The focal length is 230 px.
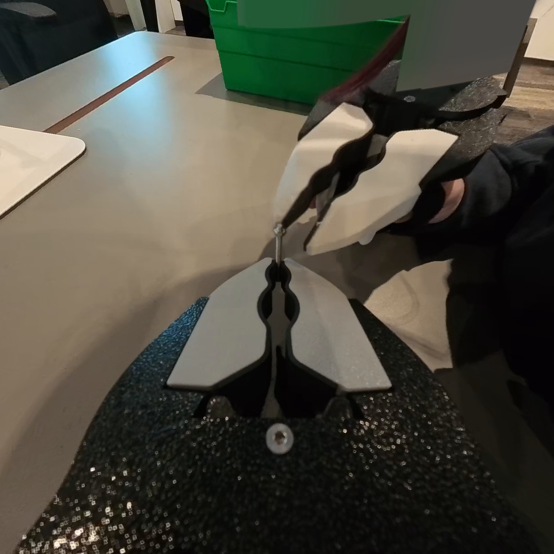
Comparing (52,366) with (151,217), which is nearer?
(52,366)

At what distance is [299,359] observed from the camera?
0.071m

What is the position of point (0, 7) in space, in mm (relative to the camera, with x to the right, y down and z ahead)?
(-603, -587, 506)

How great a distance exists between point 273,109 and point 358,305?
1.291 ft

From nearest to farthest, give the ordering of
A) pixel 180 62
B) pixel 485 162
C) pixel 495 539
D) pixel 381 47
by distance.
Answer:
pixel 495 539, pixel 485 162, pixel 381 47, pixel 180 62

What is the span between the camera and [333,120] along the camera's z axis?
130 mm

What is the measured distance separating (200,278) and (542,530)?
0.244m

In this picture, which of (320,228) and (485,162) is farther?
(485,162)

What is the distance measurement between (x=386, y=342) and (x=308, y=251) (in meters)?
0.050

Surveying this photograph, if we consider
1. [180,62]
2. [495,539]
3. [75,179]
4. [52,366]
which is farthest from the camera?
[180,62]

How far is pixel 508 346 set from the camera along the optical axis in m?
0.168

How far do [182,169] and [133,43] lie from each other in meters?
0.524

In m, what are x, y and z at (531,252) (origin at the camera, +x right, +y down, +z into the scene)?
(0.178, -0.017, 0.162)

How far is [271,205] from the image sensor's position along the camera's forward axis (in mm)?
244

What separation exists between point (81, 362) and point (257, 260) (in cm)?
14.2

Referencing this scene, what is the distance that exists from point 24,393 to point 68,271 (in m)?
0.091

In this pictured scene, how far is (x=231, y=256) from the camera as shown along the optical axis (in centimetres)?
20.5

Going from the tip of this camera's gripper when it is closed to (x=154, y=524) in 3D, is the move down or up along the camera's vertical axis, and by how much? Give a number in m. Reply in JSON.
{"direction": "down", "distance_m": 0.050}

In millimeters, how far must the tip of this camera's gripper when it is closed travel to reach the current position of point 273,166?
187

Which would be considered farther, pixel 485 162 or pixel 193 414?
pixel 485 162

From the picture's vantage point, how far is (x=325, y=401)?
0.069m

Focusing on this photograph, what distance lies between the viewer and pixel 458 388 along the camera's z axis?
15.2cm

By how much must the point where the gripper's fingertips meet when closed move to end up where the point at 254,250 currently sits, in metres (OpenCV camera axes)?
(-0.020, -0.015, 0.065)

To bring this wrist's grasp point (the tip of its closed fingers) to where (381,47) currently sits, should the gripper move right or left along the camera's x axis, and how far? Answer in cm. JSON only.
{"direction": "right", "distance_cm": 13.1}

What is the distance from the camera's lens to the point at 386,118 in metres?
0.137

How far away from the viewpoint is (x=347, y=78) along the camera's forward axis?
32.9 centimetres

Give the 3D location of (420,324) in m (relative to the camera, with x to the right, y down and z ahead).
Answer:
(0.109, 0.036, 0.176)
